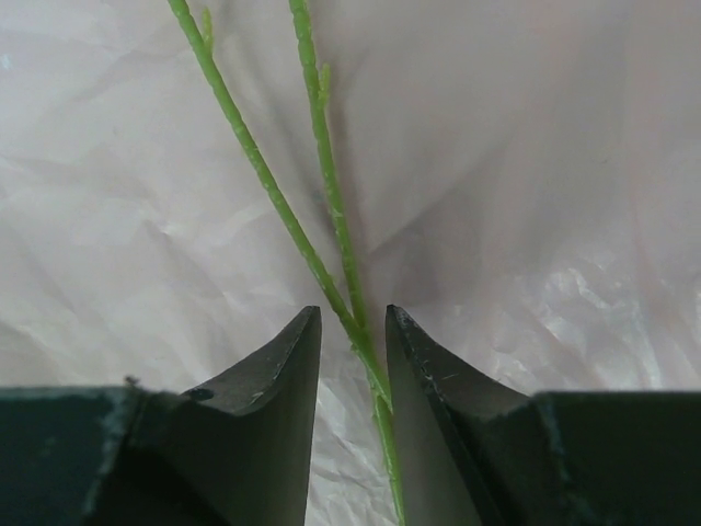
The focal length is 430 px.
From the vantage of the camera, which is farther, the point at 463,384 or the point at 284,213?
the point at 284,213

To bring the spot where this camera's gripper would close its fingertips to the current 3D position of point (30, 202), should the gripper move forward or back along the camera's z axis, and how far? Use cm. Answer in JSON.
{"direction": "forward", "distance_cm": 2.1}

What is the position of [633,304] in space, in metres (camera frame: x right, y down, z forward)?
(0.098, 0.016, 0.148)

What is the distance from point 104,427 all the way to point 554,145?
15.6cm

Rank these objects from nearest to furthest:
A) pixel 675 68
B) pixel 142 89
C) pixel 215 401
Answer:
pixel 215 401, pixel 675 68, pixel 142 89

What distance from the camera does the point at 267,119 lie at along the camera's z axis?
0.16m

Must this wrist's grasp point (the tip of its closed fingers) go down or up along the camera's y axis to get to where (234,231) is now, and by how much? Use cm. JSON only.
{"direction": "up", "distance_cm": 2.7}

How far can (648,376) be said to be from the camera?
0.489ft

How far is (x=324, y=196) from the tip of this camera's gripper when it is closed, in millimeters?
42

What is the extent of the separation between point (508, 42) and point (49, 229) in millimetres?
189

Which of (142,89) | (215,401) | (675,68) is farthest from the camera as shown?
(142,89)

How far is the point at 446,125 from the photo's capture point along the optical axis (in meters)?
0.15

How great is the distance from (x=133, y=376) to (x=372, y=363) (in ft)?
0.32

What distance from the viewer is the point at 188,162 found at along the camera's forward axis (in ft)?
0.54

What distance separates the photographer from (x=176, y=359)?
167 mm

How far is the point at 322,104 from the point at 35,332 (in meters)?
0.15

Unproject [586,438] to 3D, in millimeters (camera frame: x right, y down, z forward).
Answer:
(17, 13, 31)

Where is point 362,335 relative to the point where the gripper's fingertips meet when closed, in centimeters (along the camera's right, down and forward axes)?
(0.4, 1.1, 0.9)

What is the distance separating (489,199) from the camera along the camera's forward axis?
0.500 ft

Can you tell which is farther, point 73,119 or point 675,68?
point 73,119

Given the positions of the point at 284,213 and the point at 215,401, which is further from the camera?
the point at 284,213

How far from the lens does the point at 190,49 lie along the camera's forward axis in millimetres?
161

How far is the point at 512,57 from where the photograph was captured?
0.15 meters

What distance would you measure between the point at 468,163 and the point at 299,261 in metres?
0.07

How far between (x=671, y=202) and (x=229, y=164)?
0.518ft

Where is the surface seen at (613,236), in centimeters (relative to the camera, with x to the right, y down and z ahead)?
(9.1, -0.8, 14.8)

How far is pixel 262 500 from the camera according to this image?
6.7cm
